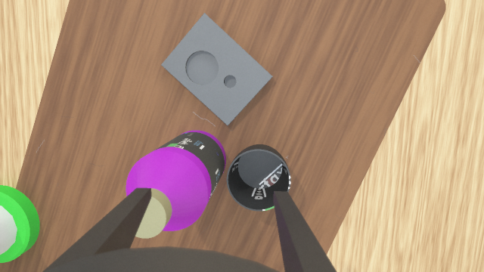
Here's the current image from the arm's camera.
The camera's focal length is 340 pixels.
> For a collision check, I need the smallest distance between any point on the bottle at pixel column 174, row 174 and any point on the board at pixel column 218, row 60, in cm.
2
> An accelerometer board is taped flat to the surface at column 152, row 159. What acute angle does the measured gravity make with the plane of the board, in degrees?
32
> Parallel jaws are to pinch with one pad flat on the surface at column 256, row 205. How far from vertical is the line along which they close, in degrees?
87
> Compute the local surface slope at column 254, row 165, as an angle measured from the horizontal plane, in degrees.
0
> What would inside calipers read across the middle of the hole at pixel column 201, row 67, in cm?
3
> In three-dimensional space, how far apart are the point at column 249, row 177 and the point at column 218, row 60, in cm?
13
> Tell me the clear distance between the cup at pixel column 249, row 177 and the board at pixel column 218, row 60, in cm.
3
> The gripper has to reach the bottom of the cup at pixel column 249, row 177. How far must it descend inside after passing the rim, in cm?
5
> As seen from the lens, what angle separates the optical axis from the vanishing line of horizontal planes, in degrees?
80
